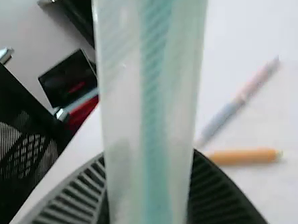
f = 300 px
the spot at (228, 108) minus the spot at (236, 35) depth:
-4in
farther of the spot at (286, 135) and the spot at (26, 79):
the spot at (26, 79)
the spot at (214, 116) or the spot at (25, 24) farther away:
the spot at (25, 24)
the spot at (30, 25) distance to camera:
89in
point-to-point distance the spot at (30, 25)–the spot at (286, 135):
92in
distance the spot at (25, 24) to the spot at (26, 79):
16in
